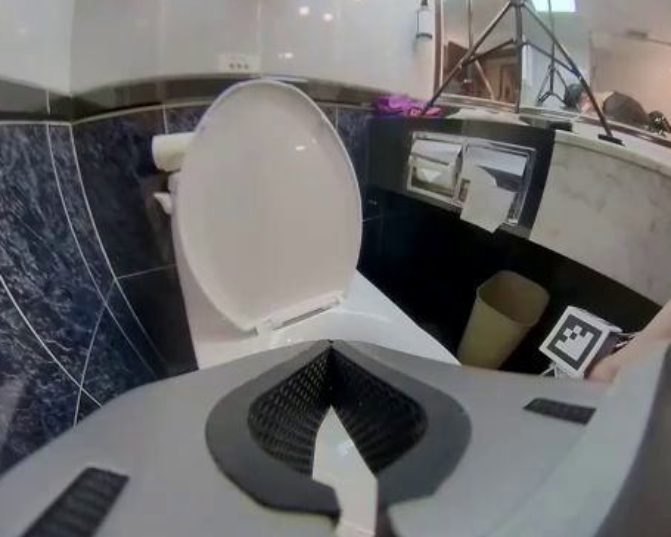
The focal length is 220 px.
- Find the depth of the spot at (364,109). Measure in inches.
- 23.4 in
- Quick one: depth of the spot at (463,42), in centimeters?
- 60.6 cm
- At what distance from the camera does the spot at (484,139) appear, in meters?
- 0.376 m
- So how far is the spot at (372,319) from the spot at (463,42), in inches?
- 47.9 in
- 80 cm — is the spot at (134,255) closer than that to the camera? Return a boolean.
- true
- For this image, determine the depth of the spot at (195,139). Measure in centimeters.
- 26.7 cm
